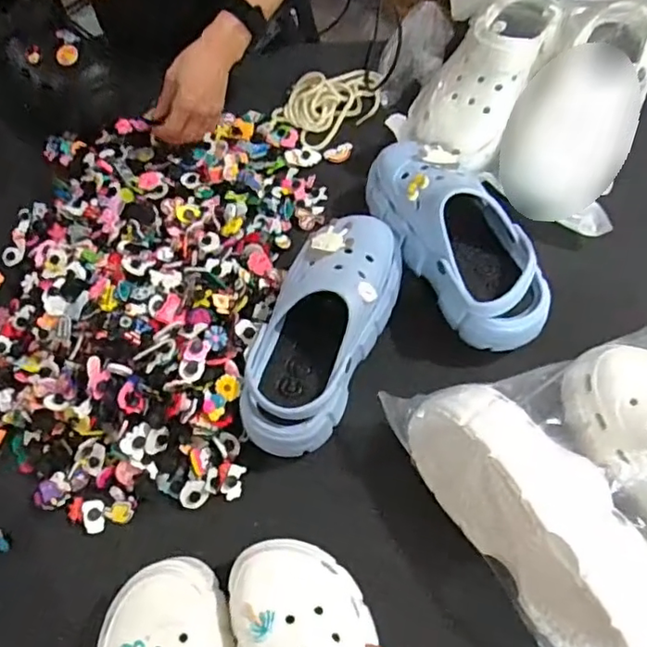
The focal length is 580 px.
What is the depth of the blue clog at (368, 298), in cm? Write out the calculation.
Opposite edges: (376, 218), (263, 451)
Physical size ≈ 25.8 cm
Size in pixels = √((376 − 263)² + (451 − 218)²) = 259 px
Depth = focal length × physical size ÷ size in pixels = 580 × 25.8 ÷ 259 = 57.8 cm
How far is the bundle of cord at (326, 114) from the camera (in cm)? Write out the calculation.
Opposite edges: (292, 126), (376, 72)
Physical size ≈ 13.4 cm
Size in pixels = √((376 − 292)² + (126 − 72)²) = 100 px
Depth = focal length × physical size ÷ size in pixels = 580 × 13.4 ÷ 100 = 77.7 cm
